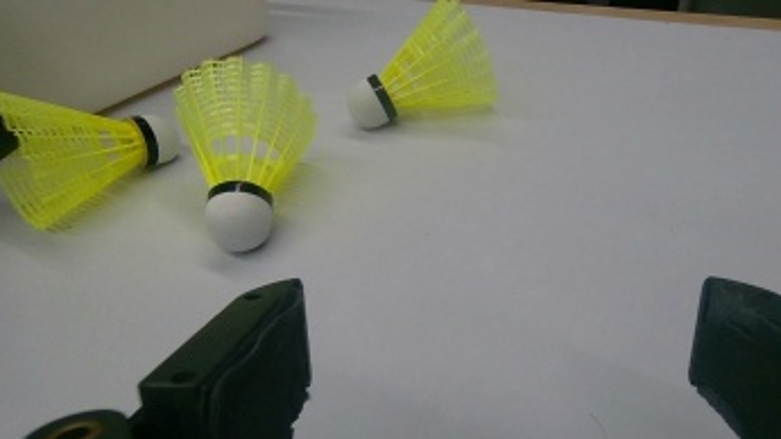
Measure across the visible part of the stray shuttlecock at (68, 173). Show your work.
True span ≈ 5.8 cm
Endpoints: (60, 225), (79, 111)
Span in the image = √((79 - 60)² + (225 - 111)²) = 116 px
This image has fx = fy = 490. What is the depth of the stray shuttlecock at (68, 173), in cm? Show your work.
Distance = focal length · true span / span in the image = 490 · 5.8 / 116 = 24.5 cm
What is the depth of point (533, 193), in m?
0.234
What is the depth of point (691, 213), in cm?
21.5
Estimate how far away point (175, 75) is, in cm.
36.4
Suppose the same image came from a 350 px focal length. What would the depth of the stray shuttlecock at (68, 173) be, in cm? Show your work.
Distance = focal length · true span / span in the image = 350 · 5.8 / 116 = 17.5 cm
